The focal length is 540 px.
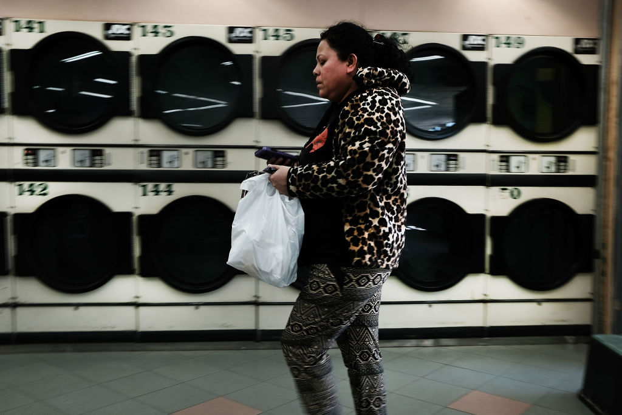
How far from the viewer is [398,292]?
11.3 feet

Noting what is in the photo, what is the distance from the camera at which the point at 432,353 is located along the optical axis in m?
3.32

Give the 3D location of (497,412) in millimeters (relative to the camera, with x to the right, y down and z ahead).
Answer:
(848, 936, 2482)

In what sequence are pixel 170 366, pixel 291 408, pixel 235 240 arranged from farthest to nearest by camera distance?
1. pixel 170 366
2. pixel 291 408
3. pixel 235 240

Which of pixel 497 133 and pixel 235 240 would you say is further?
pixel 497 133

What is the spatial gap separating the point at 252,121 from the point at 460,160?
4.33 ft

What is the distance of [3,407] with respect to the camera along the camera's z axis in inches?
97.1

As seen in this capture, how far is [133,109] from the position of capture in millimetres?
3234

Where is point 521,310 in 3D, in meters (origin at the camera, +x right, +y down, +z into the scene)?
(1.37, 0.67, 3.56)

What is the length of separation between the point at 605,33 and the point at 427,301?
2.03 metres

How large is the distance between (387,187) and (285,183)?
301 millimetres

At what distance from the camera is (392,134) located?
4.88 feet

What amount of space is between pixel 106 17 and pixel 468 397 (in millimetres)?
2896

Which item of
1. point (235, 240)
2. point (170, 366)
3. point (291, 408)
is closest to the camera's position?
point (235, 240)

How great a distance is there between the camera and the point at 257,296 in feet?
11.0

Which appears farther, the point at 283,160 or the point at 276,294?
the point at 276,294

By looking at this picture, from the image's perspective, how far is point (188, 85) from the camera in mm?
3291

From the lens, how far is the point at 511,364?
3150 millimetres

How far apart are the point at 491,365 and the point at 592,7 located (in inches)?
91.7

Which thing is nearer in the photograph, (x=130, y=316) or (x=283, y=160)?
(x=283, y=160)

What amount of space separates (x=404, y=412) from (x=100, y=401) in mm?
1417

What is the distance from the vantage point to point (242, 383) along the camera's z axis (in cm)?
282

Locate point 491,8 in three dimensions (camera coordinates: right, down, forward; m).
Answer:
(1.13, -1.25, 3.43)
